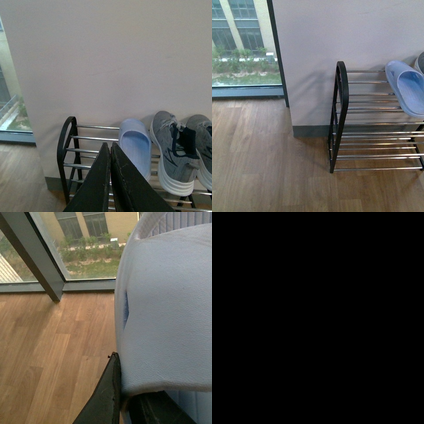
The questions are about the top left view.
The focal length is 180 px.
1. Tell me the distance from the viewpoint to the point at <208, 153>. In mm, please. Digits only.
446
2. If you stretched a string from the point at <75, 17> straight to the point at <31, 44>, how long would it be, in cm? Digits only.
16.2
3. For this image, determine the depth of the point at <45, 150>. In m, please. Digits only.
0.776
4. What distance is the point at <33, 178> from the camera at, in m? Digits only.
1.093
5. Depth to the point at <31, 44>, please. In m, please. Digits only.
0.529
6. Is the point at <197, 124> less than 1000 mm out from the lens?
Yes.
